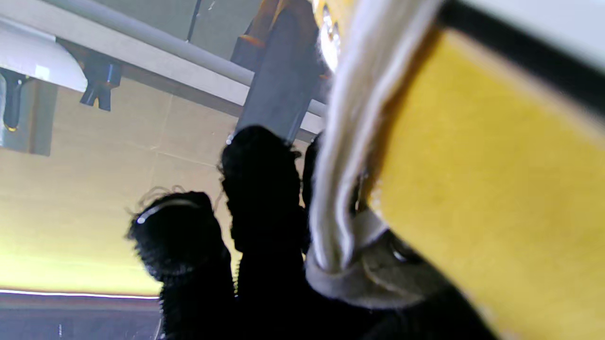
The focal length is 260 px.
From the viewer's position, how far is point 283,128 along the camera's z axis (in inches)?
13.72
